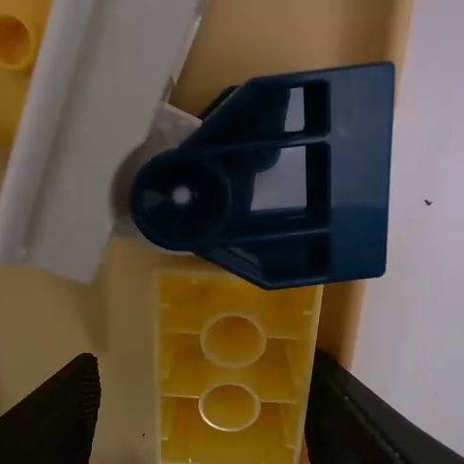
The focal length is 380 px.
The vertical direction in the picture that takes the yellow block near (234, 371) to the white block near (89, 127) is up.
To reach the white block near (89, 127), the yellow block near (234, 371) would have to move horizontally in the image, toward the left.
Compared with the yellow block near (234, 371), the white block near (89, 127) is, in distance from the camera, closer.
